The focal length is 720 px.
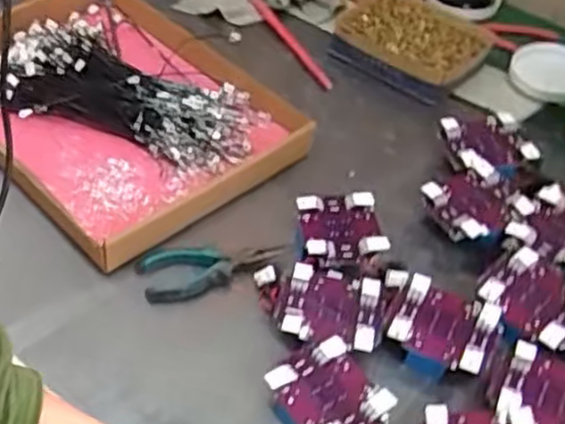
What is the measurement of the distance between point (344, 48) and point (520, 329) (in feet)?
1.602

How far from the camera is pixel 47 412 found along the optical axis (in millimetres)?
428

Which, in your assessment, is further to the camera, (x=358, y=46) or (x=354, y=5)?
(x=354, y=5)

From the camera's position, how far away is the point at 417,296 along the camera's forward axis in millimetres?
723

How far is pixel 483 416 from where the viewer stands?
0.640 m

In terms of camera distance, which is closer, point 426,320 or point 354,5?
point 426,320

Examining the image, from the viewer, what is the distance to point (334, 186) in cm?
87.8

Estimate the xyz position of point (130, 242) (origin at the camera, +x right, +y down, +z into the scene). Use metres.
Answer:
(-0.158, 0.031, 0.733)

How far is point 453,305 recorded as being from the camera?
2.386ft

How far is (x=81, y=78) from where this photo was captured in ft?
2.931

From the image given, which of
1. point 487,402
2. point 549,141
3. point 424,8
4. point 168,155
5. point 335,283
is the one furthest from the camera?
point 424,8

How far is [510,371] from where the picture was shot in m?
0.673

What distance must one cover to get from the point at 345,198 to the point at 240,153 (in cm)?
14.2

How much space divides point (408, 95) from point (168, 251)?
412 mm

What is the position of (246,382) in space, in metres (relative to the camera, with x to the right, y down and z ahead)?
(-0.034, 0.162, 0.667)

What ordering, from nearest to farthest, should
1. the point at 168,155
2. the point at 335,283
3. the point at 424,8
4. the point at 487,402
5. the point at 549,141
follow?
the point at 487,402 < the point at 335,283 < the point at 168,155 < the point at 549,141 < the point at 424,8

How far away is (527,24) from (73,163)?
672mm

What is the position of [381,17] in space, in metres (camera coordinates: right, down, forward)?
(0.127, -0.259, 1.078)

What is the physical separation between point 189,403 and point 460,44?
628 mm

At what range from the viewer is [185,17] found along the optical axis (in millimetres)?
1082

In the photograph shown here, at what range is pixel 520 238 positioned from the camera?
794 millimetres

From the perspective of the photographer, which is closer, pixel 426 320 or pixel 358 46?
pixel 426 320

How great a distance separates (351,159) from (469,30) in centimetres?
26.9
